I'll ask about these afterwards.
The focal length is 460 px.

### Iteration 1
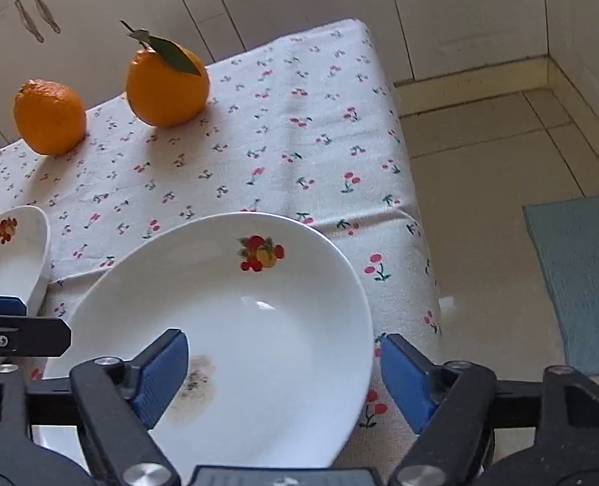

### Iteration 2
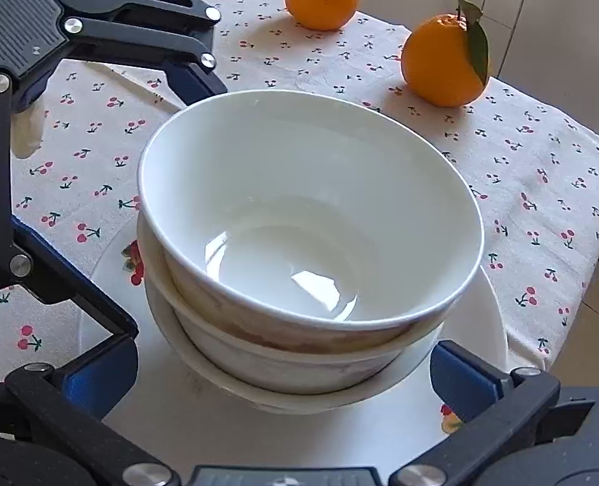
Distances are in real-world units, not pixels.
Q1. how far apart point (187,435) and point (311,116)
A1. 0.13 meters

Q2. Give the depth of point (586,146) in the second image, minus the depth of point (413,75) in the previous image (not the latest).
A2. -0.74 meters

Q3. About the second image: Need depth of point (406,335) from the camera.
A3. 0.11 meters

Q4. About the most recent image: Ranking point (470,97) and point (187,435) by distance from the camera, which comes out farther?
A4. point (470,97)

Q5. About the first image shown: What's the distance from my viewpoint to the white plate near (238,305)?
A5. 0.26 meters

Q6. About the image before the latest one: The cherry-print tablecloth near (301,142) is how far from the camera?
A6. 0.35 meters

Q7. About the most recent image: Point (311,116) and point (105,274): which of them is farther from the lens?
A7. point (105,274)

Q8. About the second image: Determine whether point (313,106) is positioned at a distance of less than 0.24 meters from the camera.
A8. yes

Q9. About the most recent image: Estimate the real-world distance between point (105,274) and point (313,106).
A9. 0.14 meters

